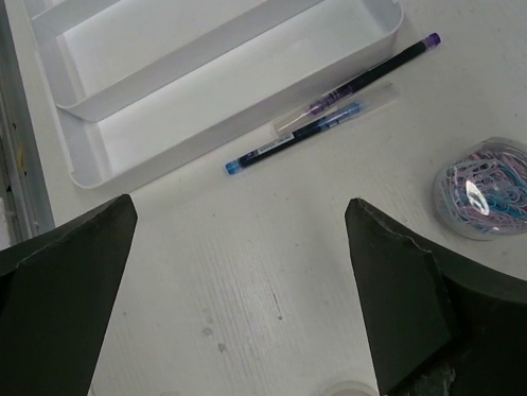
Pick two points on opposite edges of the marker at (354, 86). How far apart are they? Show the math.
Real size ≈ 14.3 cm
Edges: (275, 131), (440, 39)
Size in the image = √((440 − 275)² + (131 − 39)²) = 189 px
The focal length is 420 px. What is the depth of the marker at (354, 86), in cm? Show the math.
Distance = focal length × real size ÷ size in the image = 420 × 14.3 ÷ 189 = 31.8 cm
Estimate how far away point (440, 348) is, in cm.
7.6
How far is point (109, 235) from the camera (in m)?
0.127
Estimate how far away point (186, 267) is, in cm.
31.9
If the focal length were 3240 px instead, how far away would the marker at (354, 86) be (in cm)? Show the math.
Distance = focal length × real size ÷ size in the image = 3240 × 14.3 ÷ 189 = 245.1 cm
